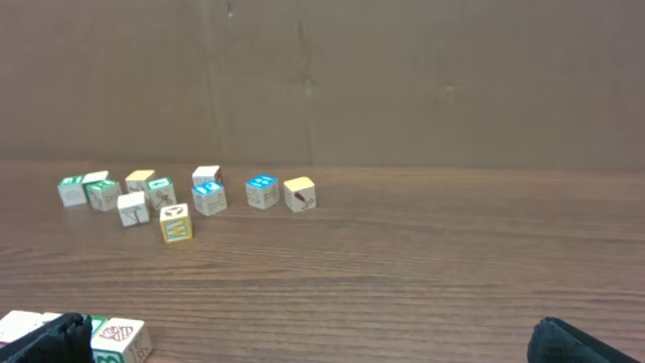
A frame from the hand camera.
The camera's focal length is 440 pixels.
(1) Between the brown cardboard wall at pixel (460, 47) and the wooden table at pixel (460, 273), what's the distance in m?
Solution: 0.295
(2) How far away from the viewer does the brown cardboard wall at pixel (460, 47) sit in m?
Solution: 0.546
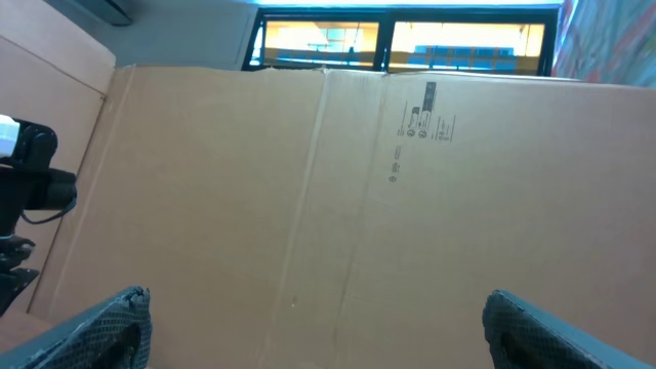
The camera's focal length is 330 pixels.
(3) Between the spot at pixel (447, 270) and the spot at pixel (480, 321), what's the distance in m?
Solution: 0.101
(4) How far away from the viewer does the cardboard wall at pixel (360, 205) sit in m?
Solution: 0.695
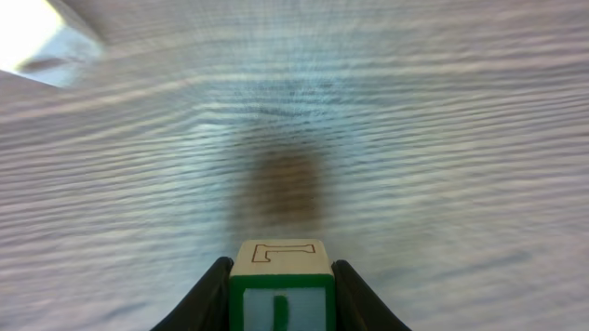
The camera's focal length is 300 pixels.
(5) Between the small cube at pixel (280, 288) and the spot at pixel (460, 18), what's the distance in m?
Solution: 0.148
(6) How far away from the viewer does the spot at pixel (65, 278) sit in m?
Solution: 0.144
